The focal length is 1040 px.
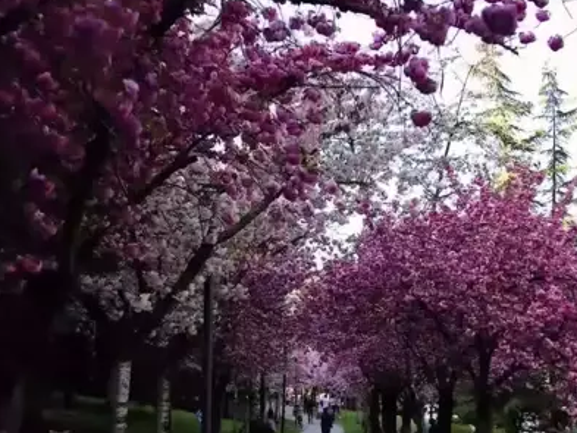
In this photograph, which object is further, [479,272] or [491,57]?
[491,57]

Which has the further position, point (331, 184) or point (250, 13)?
point (331, 184)

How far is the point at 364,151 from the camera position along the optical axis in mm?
16787

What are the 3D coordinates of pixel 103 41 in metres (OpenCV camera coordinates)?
(-0.88, -0.83, 4.99)

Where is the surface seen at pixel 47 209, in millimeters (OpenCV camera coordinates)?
(-1517, -47, 6629)

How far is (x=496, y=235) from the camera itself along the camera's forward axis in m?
15.4

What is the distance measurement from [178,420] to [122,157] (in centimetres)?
2835

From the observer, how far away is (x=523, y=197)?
53.3ft

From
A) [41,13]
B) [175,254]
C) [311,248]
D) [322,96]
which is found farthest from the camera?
[311,248]

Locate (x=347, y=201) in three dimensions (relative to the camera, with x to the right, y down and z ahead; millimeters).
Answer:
(1012, -253, 17944)

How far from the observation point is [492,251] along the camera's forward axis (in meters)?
15.2

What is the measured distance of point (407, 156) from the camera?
21.1 metres

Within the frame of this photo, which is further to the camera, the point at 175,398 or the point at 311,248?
the point at 175,398

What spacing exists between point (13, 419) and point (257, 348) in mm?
19948

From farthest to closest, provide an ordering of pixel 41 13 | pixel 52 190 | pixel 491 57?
pixel 491 57, pixel 52 190, pixel 41 13

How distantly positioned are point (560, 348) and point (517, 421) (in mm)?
18529

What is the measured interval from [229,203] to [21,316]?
22.7 ft

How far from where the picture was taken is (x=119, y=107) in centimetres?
571

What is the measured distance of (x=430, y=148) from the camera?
893 inches

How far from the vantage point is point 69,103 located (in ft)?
19.6

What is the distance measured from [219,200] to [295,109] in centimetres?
325

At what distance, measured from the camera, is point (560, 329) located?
14.9 meters

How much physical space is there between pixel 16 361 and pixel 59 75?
1.57m
